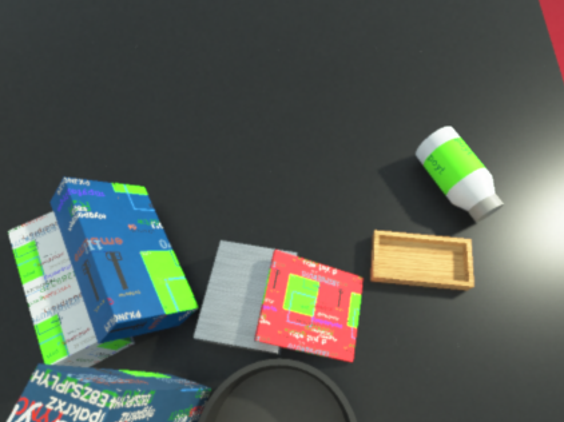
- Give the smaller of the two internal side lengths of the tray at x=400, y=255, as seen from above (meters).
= 0.040
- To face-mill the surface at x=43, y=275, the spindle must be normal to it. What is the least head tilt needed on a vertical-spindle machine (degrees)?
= 0
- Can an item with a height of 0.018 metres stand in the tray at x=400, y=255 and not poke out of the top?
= no
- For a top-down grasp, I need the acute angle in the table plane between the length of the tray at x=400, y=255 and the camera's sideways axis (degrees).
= 7
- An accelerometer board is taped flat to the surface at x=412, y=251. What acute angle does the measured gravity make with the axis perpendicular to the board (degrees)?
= 0
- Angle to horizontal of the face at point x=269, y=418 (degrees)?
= 0
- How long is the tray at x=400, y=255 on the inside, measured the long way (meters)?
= 0.087
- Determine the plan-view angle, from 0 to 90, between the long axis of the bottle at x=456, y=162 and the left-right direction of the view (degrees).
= 64
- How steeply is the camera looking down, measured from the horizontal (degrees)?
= 63
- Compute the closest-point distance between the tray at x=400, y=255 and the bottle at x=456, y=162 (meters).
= 0.020
